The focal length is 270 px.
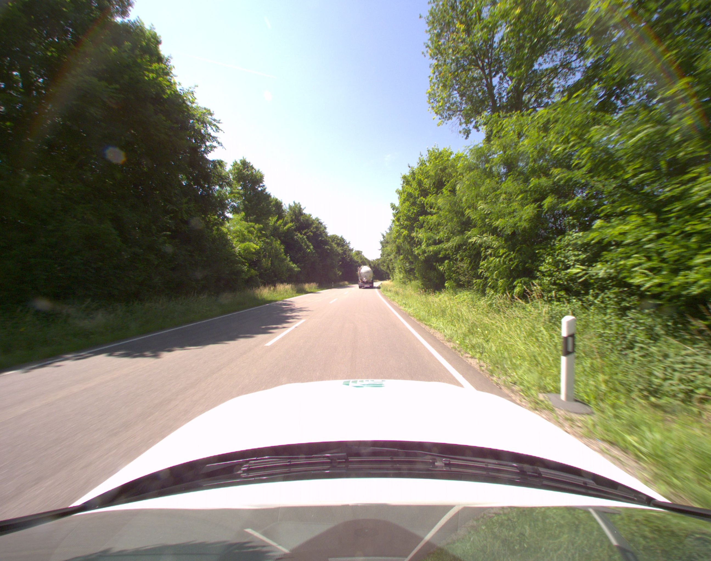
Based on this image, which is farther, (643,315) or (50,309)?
(50,309)

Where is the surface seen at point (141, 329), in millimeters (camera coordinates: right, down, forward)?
(-6855, 1553, 8345)

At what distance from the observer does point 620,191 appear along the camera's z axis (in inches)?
276

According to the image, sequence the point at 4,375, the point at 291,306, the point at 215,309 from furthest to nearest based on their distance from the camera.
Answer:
the point at 291,306, the point at 215,309, the point at 4,375

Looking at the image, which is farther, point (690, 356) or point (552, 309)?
point (552, 309)

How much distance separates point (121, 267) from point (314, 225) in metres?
39.1

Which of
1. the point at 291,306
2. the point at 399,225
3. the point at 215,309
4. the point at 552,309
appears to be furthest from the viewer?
the point at 399,225

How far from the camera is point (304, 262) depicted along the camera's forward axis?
148ft

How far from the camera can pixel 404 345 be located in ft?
20.4

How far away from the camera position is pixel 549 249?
27.9ft

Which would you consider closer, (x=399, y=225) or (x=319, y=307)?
(x=319, y=307)

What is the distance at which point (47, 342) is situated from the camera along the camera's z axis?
648 centimetres

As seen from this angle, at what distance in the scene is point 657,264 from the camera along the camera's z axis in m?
4.75

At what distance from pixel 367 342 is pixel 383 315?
506cm

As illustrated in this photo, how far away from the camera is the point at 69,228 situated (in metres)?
9.26

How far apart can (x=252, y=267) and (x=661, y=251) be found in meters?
27.8

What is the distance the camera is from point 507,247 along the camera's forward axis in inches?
387

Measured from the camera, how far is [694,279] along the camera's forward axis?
4.01 meters

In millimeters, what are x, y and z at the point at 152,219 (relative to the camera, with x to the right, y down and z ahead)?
(-10311, -2889, 13158)

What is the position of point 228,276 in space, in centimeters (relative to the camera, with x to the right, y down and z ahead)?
(-1011, -15, 2036)

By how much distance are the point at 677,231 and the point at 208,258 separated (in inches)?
804

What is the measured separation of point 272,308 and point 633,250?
1405cm

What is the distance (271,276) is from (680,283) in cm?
2948
